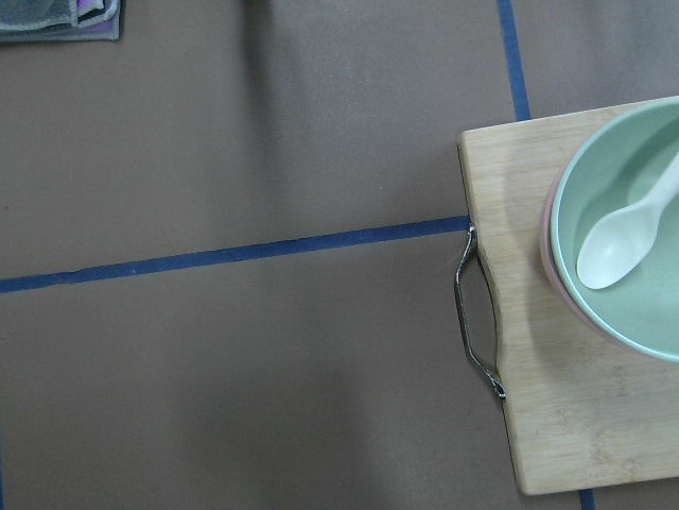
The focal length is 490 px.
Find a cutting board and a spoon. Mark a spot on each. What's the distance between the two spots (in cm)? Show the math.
Cutting board: at (590, 404), depth ≈ 31.1 cm
Spoon: at (619, 241), depth ≈ 28.4 cm
Difference in the image plane ≈ 10.2 cm
Depth difference = 31.1 - 28.4 = 2.7 cm
Distance = √(difference in the image plane² + depth difference²) = √(10.2² + 2.7²) = 10.6 cm
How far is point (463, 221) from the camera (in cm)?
34.1
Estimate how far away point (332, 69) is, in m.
0.358
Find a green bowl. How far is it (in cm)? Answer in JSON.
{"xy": [619, 164], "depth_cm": 29.0}
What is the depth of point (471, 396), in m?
0.330
